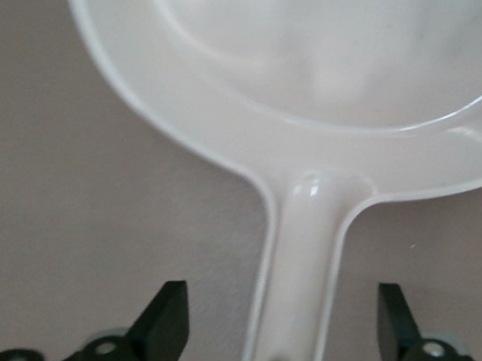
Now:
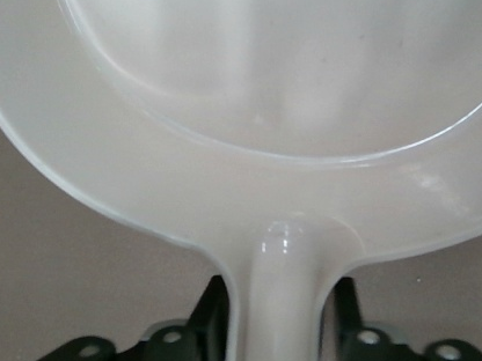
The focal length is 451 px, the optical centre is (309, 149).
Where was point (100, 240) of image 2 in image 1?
[135, 181]
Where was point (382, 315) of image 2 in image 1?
[377, 275]
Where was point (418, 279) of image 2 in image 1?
[412, 246]
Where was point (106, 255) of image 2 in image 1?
[138, 196]
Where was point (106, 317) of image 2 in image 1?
[129, 254]
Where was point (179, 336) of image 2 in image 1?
on the gripper
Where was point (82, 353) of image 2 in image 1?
on the gripper
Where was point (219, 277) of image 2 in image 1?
[251, 212]
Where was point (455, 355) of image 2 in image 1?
on the gripper
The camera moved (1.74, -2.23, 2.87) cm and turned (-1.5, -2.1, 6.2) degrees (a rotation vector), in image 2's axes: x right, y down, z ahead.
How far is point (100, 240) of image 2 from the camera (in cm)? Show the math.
Same point in image 1: (135, 181)
Lens distortion: small
With the camera's turn undone = (135, 181) rotated by (1.5, 2.1, -6.2) degrees = (158, 186)
Parallax in x = 158 - 100 = 58 px
Pixels from centre = 158 - 309 = -151 px
Depth = (focal length · move right - pixels from centre · move ahead) / parallax = (451 · 1.74 - (-151) · 2.87) / 58 = (784.74 - (-433.37)) / 58 = 1218.11 / 58 = 21.0 cm
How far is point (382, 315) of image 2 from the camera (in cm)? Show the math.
Same point in image 1: (377, 275)
Lens distortion: small
With the camera's turn undone = (377, 275) rotated by (1.5, 2.1, -6.2) degrees = (406, 254)
Parallax in y = 254 - 315 = -61 px
Pixels from centre = 254 - 149 = 105 px
Depth = (focal length · move down - pixels from centre · move ahead) / parallax = (451 · (-2.23) - 105 · 2.87) / (-61) = (-1005.73 - 301.35) / (-61) = -1307.08 / (-61) = 21.4 cm
